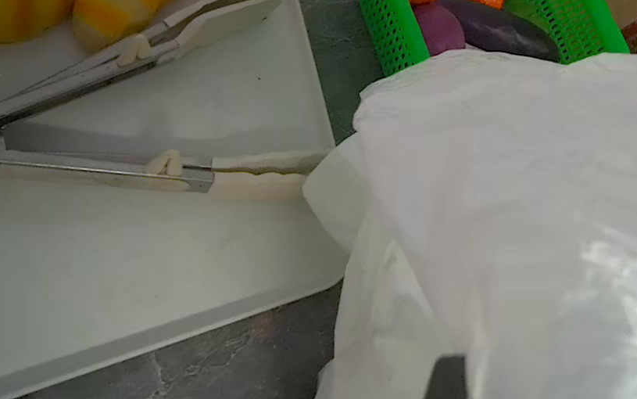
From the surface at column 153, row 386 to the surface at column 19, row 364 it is 6 cm.
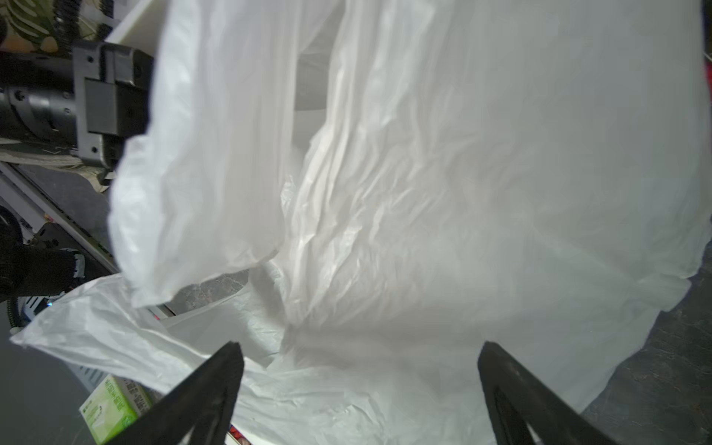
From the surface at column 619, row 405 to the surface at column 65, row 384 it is 68 cm.
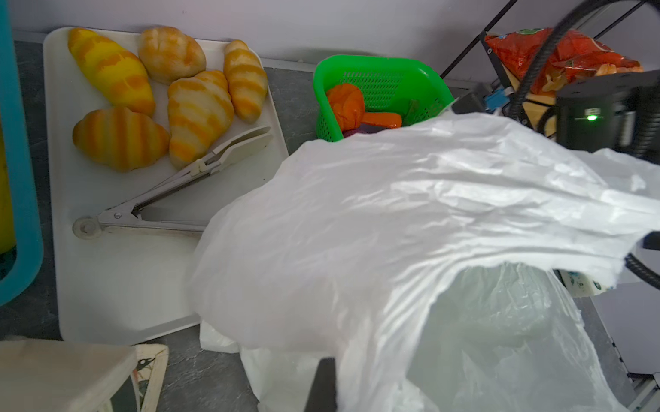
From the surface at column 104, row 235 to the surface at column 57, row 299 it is 7 cm.
